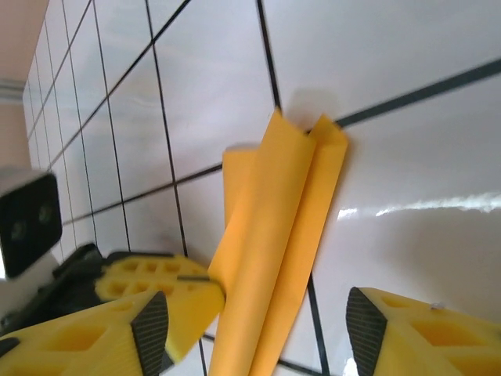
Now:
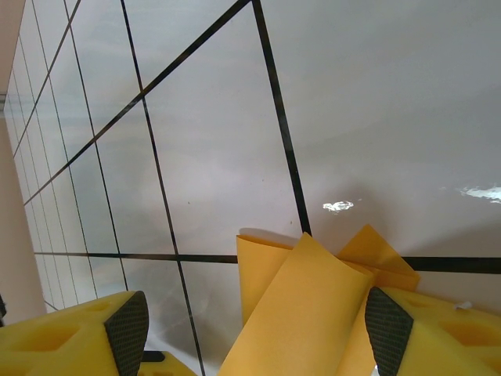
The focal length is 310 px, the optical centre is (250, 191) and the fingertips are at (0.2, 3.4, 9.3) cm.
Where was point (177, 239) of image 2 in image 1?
[175, 169]
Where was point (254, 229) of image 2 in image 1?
[238, 144]
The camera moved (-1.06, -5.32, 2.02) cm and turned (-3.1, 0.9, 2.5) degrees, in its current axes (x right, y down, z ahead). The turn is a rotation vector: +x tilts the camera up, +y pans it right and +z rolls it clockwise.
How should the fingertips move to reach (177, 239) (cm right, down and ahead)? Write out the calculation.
Same point in image 1: (175, 169)
Lens distortion: small
Corrected for the turn = (175, 169) rotated by (3.1, -0.9, -2.5) degrees = (168, 155)
Parallax in y = 155 - 239 = -84 px
Pixels from centre = 155 - 191 = -36 px
Depth = (focal length · move down - pixels from centre · move ahead) / parallax = (310 · (-5.32) - (-36) · 2.02) / (-84) = (-1649.2 - (-72.72)) / (-84) = -1576.48 / (-84) = 18.8 cm
Right of the camera = (x - centre x) · depth / focal length = (177 - 250) · 18.8 / 310 = -4.4 cm
Down from the camera = (y - centre y) · depth / focal length = (239 - 191) · 18.8 / 310 = 2.9 cm
From the fingertips = (right, down, depth) - fingertips = (-4.4, 2.9, 18.8) - (0.2, 3.4, 9.3) = (-4.6, -0.5, 9.5) cm
Would the fingertips close on that exact spot? no
